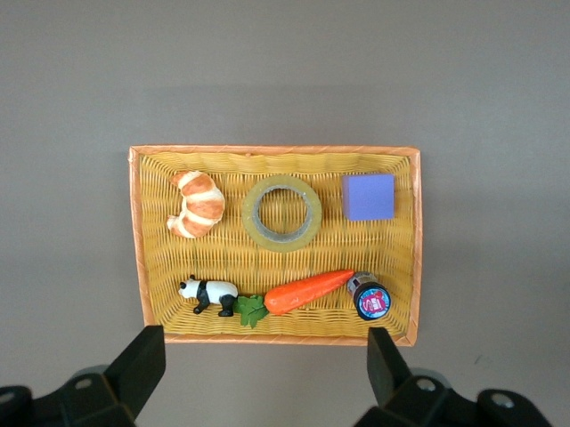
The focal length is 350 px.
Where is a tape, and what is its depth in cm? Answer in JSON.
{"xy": [278, 242], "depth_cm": 49.0}
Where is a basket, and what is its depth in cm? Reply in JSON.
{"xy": [383, 248], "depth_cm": 53.0}
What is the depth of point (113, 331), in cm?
56.7
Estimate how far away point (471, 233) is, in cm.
53.9
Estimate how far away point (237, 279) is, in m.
0.55
